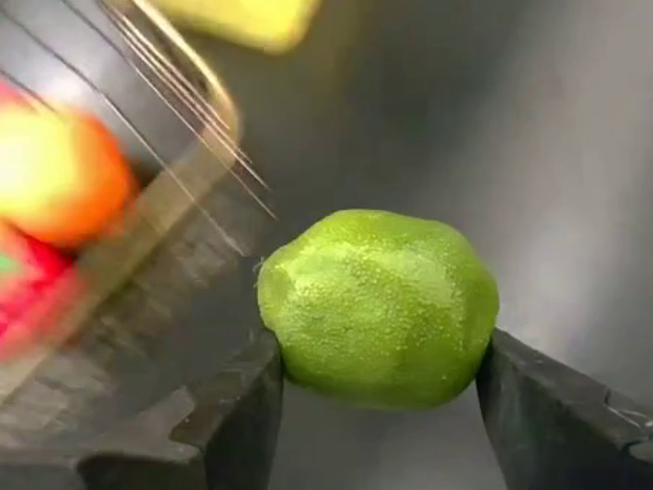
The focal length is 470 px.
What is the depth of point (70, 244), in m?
0.260
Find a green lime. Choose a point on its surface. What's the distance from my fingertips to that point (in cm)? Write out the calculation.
Where the fingertips would meet: pixel (381, 349), depth: about 11.0 cm
Green lime: pixel (378, 286), depth: about 9.3 cm
Ahead = object depth - fingertip depth = 9.3 - 11.0 = -1.7 cm
Right of the fingertips: about -0.2 cm
Down from the fingertips: about -1.5 cm
Straight-line distance = sqrt(ahead^2 + right^2 + down^2) = sqrt((-1.7)^2 + (-0.2)^2 + (-1.5)^2) = 2.3 cm
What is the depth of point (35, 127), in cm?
23.4
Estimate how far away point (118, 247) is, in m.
0.285
